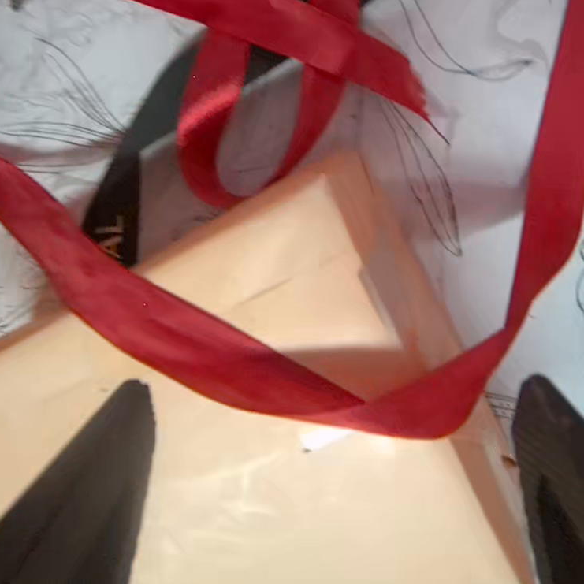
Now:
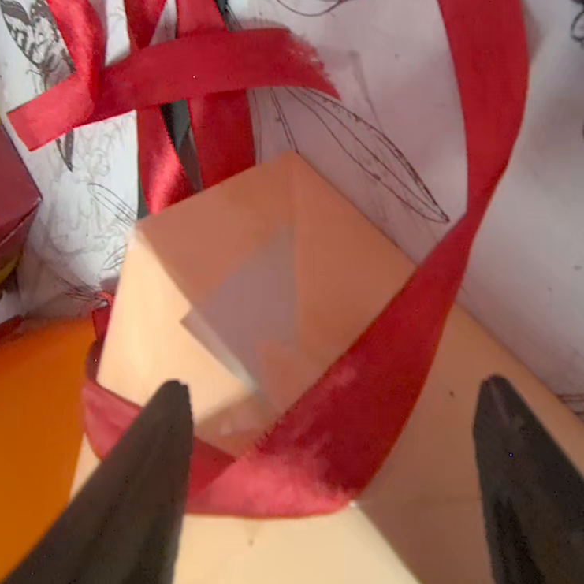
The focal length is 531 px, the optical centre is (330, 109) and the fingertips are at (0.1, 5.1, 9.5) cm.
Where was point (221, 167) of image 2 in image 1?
[298, 132]
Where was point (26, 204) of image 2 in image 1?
out of view
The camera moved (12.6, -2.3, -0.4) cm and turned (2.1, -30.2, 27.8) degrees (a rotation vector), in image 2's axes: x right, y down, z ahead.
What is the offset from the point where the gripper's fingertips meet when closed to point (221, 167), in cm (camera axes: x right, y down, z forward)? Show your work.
In image 1: (298, 132)
Lens distortion: small
Corrected for the turn = (298, 132) rotated by (-2.1, 30.2, -27.8) degrees = (608, 95)
Parallax in x = 608 − 221 = 387 px
Pixels from centre = 608 − 330 = 278 px
Depth = (focal length × move right − pixels from centre × move ahead) / parallax = (531 × 12.6 − 278 × (-0.4)) / 387 = (6690.6 − (-111.2)) / 387 = 6801.8 / 387 = 17.6 cm
Right of the camera = (x − centre x) × depth / focal length = (221 − 330) × 17.6 / 531 = -3.6 cm
Down from the camera = (y − centre y) × depth / focal length = (167 − 109) × 17.6 / 531 = 1.9 cm
Offset = (right, down, depth) − fingertips = (-3.6, 1.9, 17.6) − (0.1, 5.1, 9.5) = (-3.7, -3.2, 8.1) cm
If I closed now, would that point be between the fingertips? no
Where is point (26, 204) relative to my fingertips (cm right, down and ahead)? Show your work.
In image 1: out of view, so can't triangulate
Depth ≈ 29.3 cm
Right of the camera ≈ -16.8 cm
Down from the camera ≈ 4.9 cm
Offset = (right, down, depth) − fingertips = (-16.8, 4.9, 29.3) − (0.1, 5.1, 9.5) = (-16.9, -0.2, 19.8) cm
If I closed now, would that point be between the fingertips? no
